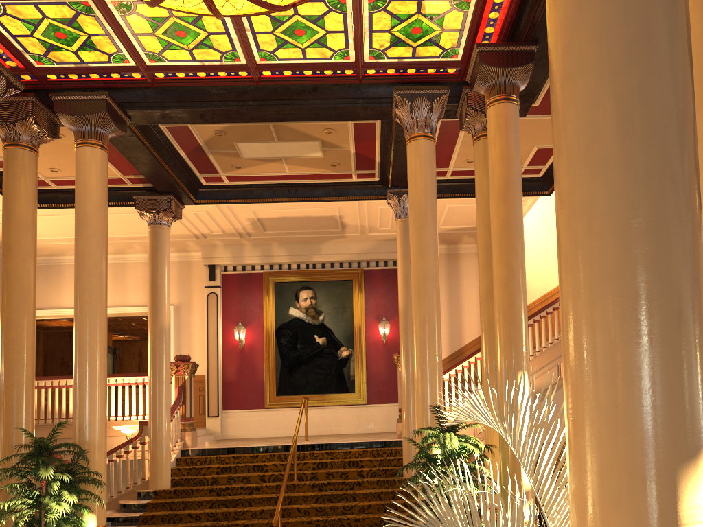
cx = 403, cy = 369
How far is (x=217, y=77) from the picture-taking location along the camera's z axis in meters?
7.19

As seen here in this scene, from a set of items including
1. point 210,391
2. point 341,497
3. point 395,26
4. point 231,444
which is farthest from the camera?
point 210,391

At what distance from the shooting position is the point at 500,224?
6.31 m

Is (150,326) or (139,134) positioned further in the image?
(150,326)

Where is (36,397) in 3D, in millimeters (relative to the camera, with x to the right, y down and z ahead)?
(-6802, 523, 11213)

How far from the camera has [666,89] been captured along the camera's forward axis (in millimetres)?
1403

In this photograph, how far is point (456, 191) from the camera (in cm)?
1085

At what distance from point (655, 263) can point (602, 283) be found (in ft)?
0.40

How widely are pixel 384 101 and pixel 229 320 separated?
29.0ft

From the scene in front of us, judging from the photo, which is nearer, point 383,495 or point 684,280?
point 684,280

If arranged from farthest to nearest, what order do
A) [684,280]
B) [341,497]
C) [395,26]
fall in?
[341,497] > [395,26] > [684,280]

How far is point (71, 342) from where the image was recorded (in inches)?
680

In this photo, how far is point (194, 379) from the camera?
594 inches

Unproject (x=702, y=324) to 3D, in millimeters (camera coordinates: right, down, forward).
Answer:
(713, -107, 1402)

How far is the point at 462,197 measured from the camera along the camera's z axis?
35.7ft

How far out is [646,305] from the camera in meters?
1.37

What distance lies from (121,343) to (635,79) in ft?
70.4

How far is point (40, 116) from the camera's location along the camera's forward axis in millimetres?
7014

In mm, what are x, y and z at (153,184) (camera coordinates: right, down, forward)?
(-4016, -2999, 9677)

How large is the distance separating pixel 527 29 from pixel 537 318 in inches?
244

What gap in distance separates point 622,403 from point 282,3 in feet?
18.5

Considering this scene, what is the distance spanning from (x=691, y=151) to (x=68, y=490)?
6424 mm

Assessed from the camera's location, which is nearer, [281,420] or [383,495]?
[383,495]
